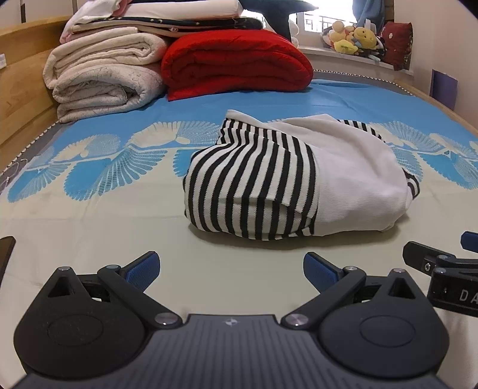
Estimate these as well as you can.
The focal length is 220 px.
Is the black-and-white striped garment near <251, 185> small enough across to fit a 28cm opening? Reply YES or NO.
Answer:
YES
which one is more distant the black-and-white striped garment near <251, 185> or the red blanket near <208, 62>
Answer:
red blanket
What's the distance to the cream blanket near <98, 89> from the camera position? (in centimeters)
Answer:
72.4
